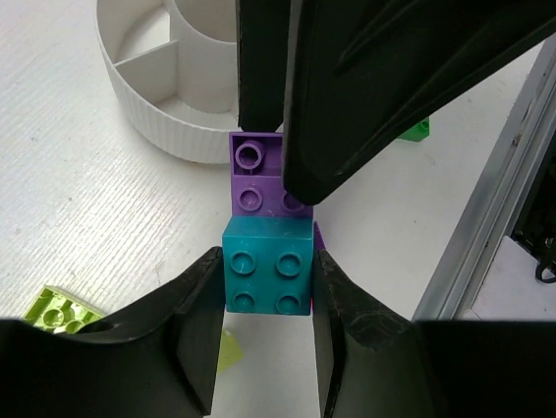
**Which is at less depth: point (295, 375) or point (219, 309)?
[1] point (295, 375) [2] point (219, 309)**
2

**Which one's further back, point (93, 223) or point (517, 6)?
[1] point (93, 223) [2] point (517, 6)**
1

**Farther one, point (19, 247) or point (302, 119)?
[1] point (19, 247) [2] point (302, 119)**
1

